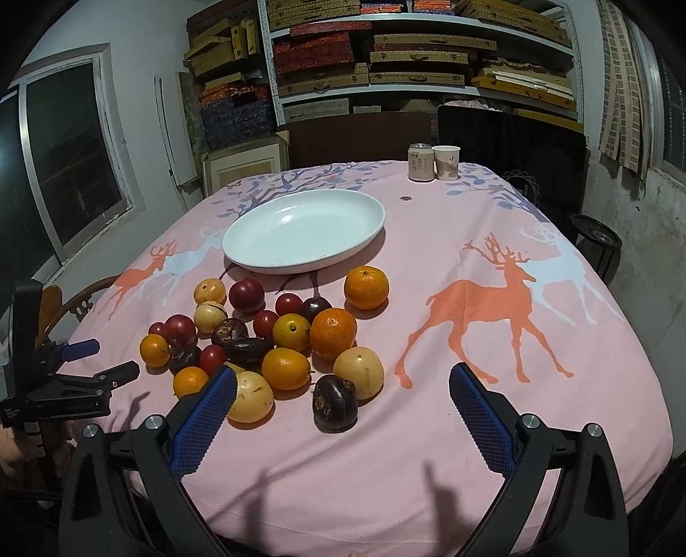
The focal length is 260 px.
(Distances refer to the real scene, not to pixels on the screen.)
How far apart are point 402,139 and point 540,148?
0.828m

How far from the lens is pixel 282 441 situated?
0.170 metres

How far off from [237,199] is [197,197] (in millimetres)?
1251

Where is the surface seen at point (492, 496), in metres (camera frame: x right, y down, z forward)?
(0.096, 0.134, 0.113)

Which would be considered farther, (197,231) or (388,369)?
(197,231)

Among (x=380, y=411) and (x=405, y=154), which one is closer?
(x=380, y=411)

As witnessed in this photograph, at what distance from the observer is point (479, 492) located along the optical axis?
0.118m

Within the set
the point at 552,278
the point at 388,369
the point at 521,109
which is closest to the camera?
the point at 388,369

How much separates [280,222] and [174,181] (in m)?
1.426

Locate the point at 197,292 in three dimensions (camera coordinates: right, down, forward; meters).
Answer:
(-0.186, 0.000, 0.295)

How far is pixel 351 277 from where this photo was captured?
0.873 ft

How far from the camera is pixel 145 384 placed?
21.4 cm

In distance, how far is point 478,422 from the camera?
77 millimetres

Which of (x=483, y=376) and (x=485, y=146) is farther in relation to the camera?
(x=485, y=146)

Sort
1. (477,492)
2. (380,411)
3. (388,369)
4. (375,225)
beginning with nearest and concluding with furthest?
(477,492), (380,411), (388,369), (375,225)

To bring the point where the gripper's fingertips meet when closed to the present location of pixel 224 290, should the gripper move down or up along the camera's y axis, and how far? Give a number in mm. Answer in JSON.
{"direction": "up", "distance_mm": 38}

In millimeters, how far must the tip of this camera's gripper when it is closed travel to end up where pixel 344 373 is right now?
63

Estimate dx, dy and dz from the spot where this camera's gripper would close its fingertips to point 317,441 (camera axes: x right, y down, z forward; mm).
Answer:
(-21, 71, 40)

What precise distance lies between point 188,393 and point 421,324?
221 millimetres

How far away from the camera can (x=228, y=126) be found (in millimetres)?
1420

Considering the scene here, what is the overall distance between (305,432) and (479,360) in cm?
15.8

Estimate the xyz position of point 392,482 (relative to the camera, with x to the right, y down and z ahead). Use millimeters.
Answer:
(31, 125, 138)

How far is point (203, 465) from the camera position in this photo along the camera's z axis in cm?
15.1

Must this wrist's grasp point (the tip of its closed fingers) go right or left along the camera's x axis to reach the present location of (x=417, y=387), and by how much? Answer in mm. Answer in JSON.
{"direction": "right", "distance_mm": 56}

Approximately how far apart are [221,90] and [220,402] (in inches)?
78.67

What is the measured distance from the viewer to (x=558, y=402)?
15.3 cm

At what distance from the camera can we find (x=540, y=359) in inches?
7.45
